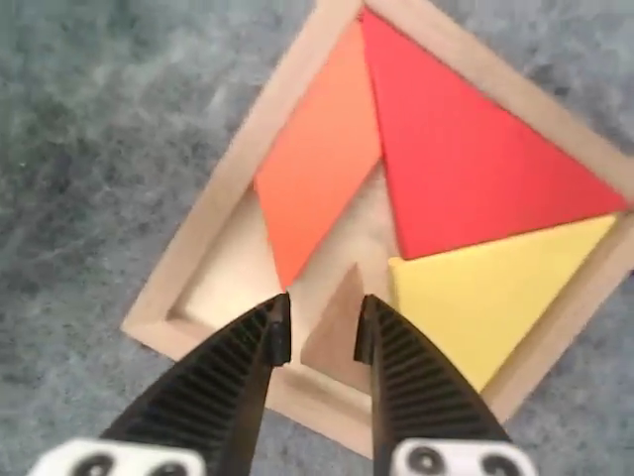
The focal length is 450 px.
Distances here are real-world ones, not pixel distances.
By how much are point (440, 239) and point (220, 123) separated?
0.071 meters

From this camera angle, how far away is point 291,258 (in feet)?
0.418

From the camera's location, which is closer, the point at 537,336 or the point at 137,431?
the point at 137,431

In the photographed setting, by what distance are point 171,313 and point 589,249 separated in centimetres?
12.6

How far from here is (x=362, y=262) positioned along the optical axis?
0.449 feet

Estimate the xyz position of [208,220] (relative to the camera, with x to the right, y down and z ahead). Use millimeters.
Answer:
(-33, -5, 126)

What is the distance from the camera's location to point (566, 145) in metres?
0.126

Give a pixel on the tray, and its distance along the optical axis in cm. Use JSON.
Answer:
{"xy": [231, 182], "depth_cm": 12.4}

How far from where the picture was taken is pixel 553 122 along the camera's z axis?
0.407ft

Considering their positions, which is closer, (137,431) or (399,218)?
(137,431)

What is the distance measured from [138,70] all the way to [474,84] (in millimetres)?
91

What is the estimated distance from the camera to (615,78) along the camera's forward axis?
0.130m

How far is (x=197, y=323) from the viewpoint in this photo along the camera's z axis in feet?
0.449

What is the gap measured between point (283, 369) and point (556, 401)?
3.73 inches

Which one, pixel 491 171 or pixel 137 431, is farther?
pixel 491 171

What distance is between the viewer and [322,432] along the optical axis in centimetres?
14.2

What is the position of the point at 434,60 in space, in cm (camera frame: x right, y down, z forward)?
(2.8, -4.7, 11.8)

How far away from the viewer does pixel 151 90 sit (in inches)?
4.87
